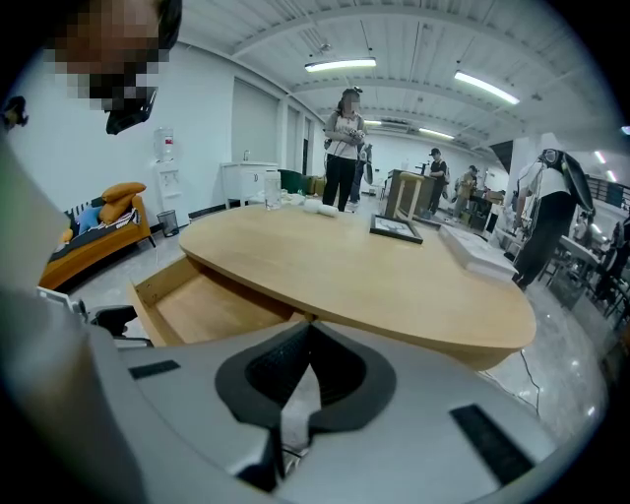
The z-distance from the camera to the open drawer at column 207, row 306 is 268 millimetres.
Along the camera's viewing axis, the tabletop at column 374, row 276 is 229 millimetres out.
Behind the point at column 285, row 269, at a greater camera distance, sits the point at column 426, row 237, by 182 millimetres.
Between the point at column 284, row 256 and the point at column 392, row 148, the more distant from the lens is the point at column 392, row 148.
